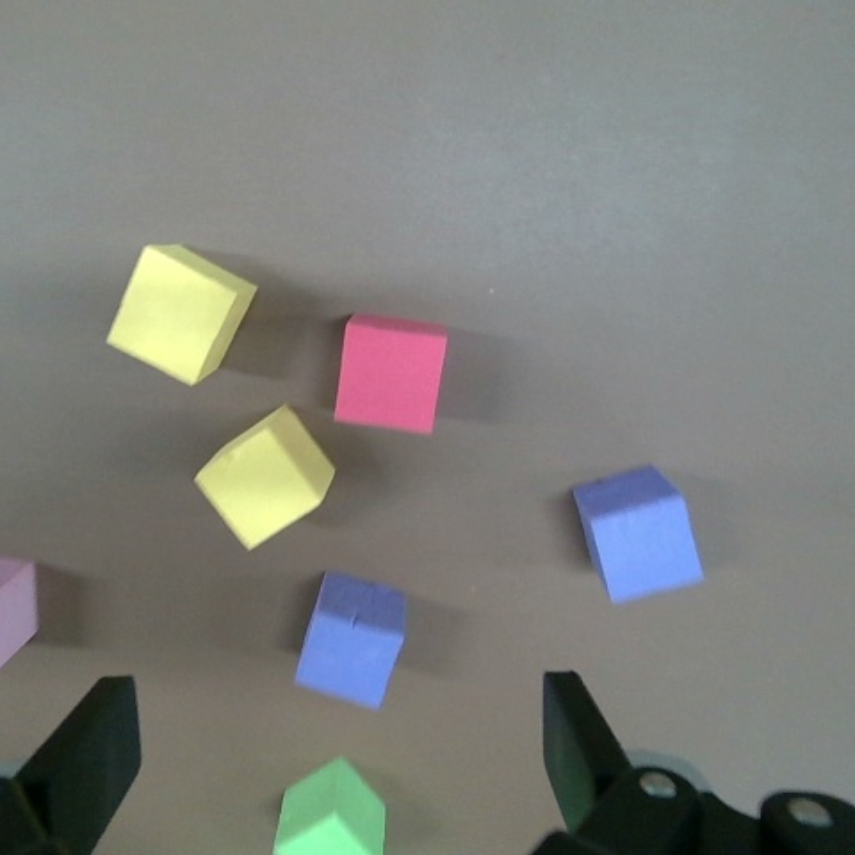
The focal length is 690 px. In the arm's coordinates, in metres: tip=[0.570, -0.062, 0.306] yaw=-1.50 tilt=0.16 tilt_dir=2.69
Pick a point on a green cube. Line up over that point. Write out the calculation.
Green cube: pixel (332, 811)
Spot straight below the gripper: (400, 418)
Error right in the image ≈ -0.053 m
Error up in the image ≈ -0.303 m
Image right, in the arm's axes = (cos(yaw), sin(yaw)) = (cos(-1.50), sin(-1.50)) = (0.071, -0.997)
Image up, in the arm's axes = (-sin(yaw), cos(yaw)) = (0.997, 0.071)
Move = error right × image right + error up × image up = -0.053 × (0.071, -0.997) + (-0.303) × (0.997, 0.071) = (-0.306, 0.031) m
New position = tip + move = (0.570, -0.062) + (-0.306, 0.031) = (0.264, -0.031) m
Distance to move = √((-0.306)² + 0.031²) = 0.308 m
Lined up before moving (within 0.02 m)? 0.308 ≥ 0.02, so no
